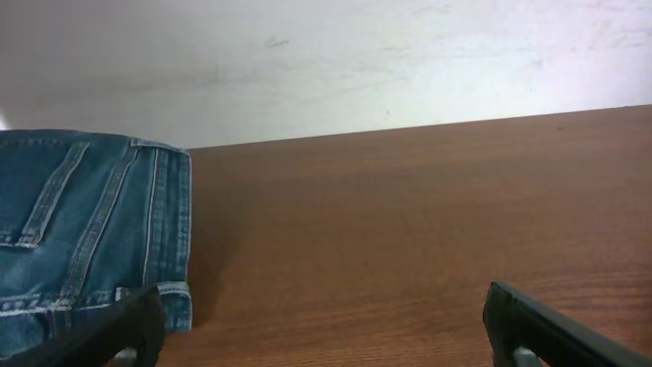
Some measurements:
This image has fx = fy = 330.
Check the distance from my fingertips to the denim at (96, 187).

About 0.281 m

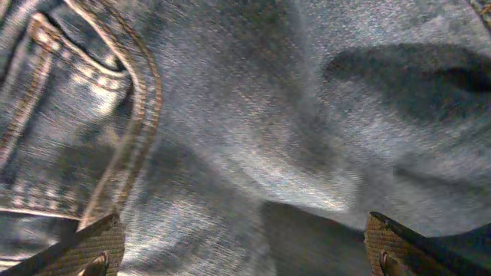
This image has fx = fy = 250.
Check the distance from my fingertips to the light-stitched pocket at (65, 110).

About 0.105 m

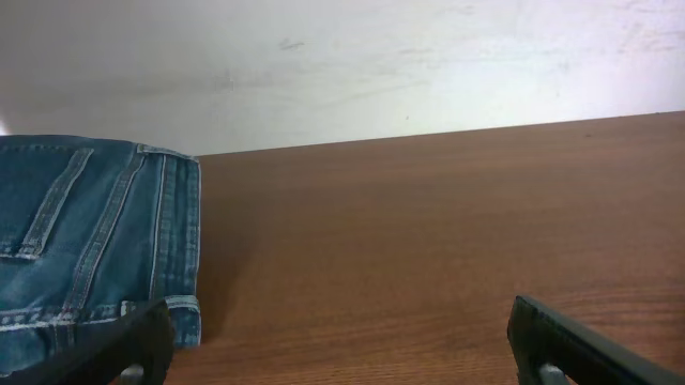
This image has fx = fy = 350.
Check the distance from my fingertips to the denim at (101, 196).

About 0.280 m

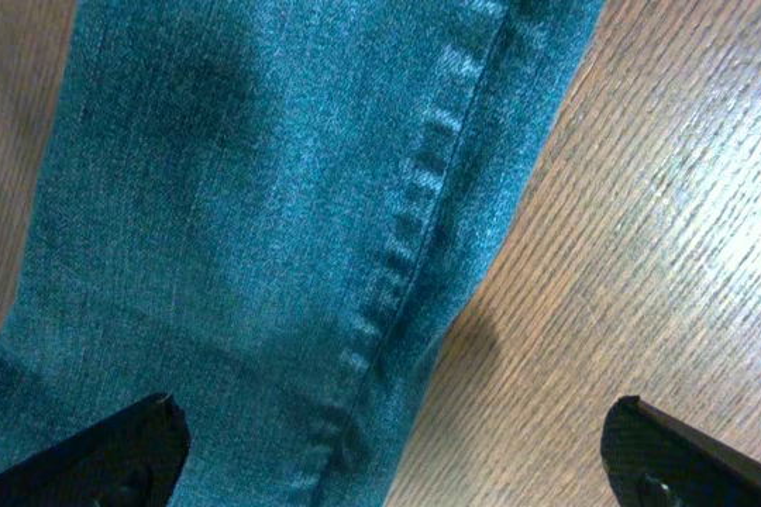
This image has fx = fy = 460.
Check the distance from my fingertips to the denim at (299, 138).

About 0.076 m

